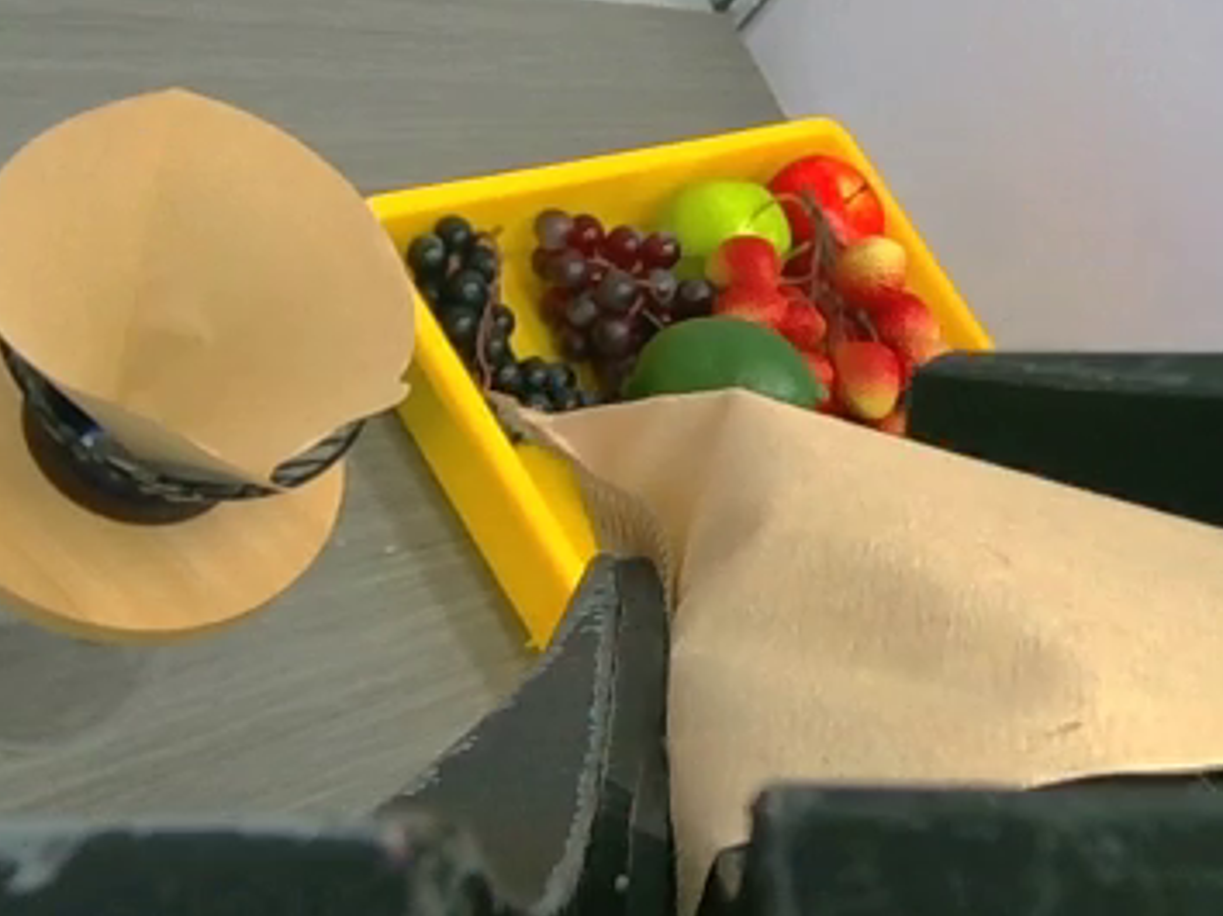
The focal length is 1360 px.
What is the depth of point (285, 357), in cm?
36.0
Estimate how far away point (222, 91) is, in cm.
64.7
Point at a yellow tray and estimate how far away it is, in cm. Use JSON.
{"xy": [519, 502], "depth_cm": 54.9}
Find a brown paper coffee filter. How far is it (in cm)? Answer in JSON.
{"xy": [174, 257], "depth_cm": 36.3}
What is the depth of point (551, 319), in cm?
68.0
